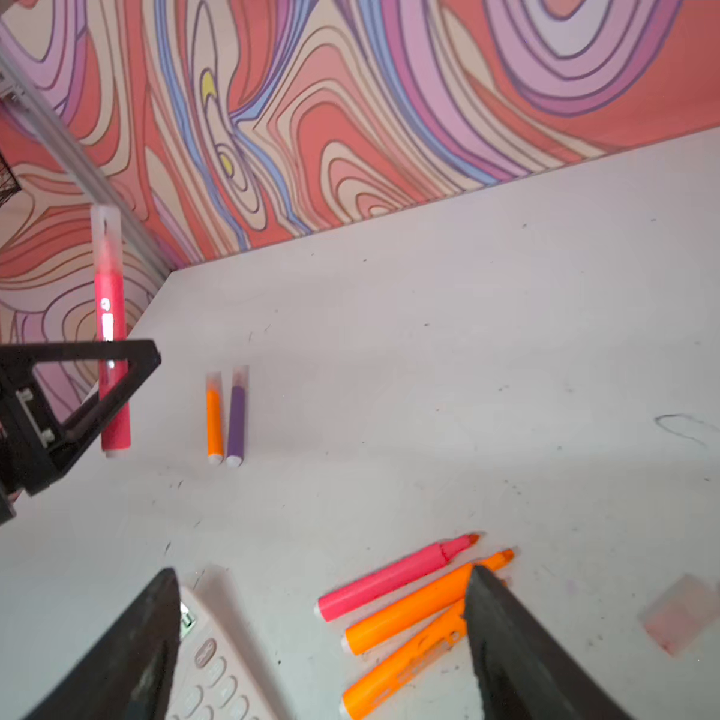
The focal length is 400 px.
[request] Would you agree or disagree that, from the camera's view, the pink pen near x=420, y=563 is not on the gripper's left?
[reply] agree
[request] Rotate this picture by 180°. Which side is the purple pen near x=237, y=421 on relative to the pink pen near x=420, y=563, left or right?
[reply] right
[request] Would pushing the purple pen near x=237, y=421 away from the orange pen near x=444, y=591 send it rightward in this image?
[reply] no
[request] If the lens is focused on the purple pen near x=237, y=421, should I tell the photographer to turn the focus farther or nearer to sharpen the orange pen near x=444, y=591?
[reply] nearer
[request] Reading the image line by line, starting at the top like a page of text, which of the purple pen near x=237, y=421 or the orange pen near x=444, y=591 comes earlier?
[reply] the purple pen
